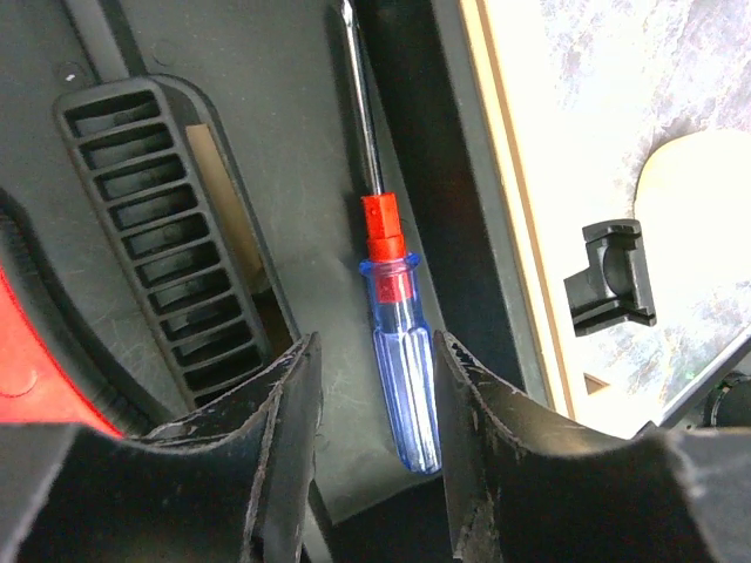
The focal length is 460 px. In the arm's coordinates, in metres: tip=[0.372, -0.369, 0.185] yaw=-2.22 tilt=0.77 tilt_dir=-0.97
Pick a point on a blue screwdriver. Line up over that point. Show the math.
Blue screwdriver: at (400, 327)
Where the gripper would land: (346, 315)
Offset right in the picture ≈ 0.018 m
Offset up in the picture ≈ -0.002 m
Picture right, in the arm's axes = (cos(yaw), sin(yaw)) = (cos(-2.22), sin(-2.22)) = (-0.605, -0.797)
Picture up, in the arm's axes = (-sin(yaw), cos(yaw)) = (0.797, -0.605)
Move = offset right × picture right + offset up × picture up = 0.018 × (-0.605, -0.797) + (-0.002) × (0.797, -0.605) = (-0.012, -0.013) m
New position = tip + move = (0.372, -0.369) + (-0.012, -0.013) = (0.360, -0.382) m
Distance to move = √((-0.012)² + (-0.013)²) = 0.018 m
Already lined up (within 0.02 m)? 0.018 < 0.02, so yes
